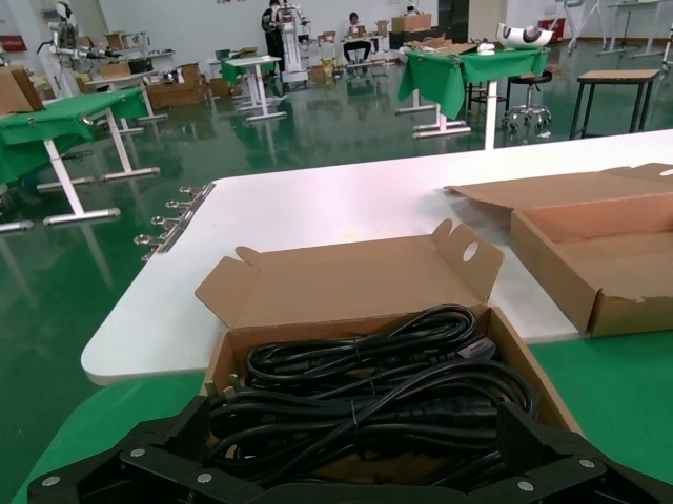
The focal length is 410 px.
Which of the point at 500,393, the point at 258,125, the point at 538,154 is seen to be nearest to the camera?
the point at 500,393

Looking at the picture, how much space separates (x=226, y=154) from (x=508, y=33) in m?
2.669

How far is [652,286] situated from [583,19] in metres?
6.723

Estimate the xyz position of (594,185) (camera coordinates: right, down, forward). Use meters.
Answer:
(0.357, -0.088, 0.559)

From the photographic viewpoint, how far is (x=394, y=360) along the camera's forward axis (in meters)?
0.351

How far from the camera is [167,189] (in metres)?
3.387

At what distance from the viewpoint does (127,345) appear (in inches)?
17.40

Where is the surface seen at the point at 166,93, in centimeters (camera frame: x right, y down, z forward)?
(-251.8, -234.9, 618.2)

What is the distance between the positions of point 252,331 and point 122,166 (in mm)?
4281

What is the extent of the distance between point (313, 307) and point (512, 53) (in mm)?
2643

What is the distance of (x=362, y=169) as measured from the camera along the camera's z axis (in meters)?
0.898

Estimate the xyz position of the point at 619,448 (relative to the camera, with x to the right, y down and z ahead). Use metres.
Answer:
(0.202, 0.141, 0.288)

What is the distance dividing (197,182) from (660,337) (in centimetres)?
346.8

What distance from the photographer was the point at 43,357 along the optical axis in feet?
5.547

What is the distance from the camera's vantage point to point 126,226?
110.97 inches

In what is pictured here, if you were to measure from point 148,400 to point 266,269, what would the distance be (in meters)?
0.204

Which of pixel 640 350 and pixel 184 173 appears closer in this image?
pixel 640 350

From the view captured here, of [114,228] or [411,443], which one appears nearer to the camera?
[411,443]

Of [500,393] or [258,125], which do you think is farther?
[258,125]

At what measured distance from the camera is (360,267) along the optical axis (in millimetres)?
493

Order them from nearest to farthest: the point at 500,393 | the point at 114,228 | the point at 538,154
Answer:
the point at 500,393 → the point at 538,154 → the point at 114,228

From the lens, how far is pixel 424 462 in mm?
268

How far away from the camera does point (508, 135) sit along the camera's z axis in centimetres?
352.6
